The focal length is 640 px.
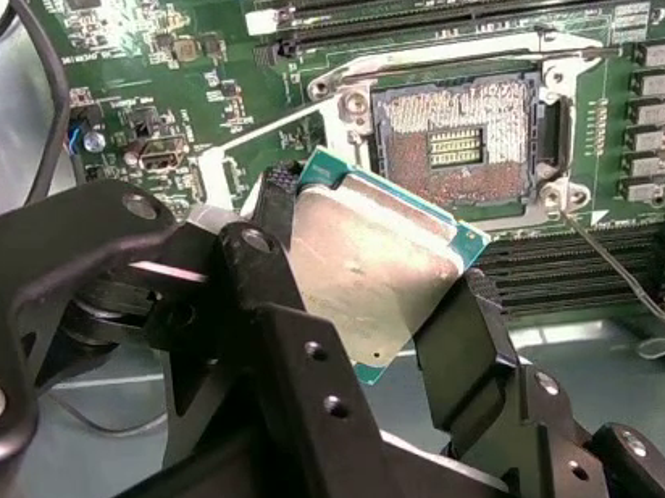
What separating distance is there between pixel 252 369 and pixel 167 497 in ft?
0.085

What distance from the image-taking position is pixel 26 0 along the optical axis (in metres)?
0.217

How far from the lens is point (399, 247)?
0.478 ft

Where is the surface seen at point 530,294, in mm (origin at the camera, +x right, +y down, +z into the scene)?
(85, 20, 277)

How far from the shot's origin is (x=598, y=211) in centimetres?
25.7

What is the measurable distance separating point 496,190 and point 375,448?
0.188m

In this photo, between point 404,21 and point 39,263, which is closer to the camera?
point 39,263

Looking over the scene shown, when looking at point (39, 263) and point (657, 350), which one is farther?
point (657, 350)

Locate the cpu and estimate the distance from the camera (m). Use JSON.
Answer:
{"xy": [376, 245], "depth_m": 0.145}

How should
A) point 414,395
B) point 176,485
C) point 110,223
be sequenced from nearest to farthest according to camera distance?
point 176,485, point 110,223, point 414,395

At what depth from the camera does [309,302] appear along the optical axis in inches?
5.85

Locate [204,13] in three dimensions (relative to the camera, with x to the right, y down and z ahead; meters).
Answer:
(-0.043, -0.079, 0.219)

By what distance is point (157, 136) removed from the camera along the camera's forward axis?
0.790 feet

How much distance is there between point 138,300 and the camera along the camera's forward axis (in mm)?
109

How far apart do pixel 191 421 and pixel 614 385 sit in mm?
208

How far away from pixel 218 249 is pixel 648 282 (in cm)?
21.7

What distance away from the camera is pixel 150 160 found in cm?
23.6

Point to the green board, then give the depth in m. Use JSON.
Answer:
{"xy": [136, 13], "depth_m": 0.219}

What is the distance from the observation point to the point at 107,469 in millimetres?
250
